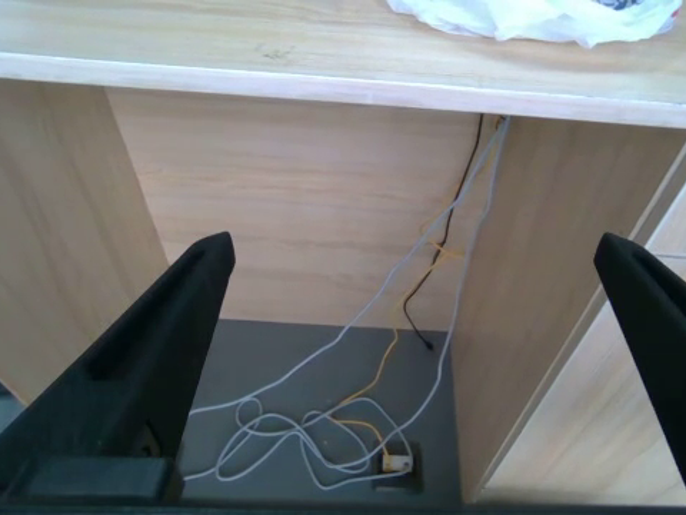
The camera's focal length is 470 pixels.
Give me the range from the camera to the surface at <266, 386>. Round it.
126 centimeters
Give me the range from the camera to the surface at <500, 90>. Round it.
32 centimeters
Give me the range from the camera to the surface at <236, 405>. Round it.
123 centimeters
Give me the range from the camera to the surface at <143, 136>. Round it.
100 centimeters
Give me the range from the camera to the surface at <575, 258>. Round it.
54 centimeters
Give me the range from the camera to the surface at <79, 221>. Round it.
89 centimeters
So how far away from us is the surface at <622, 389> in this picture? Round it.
58 centimeters
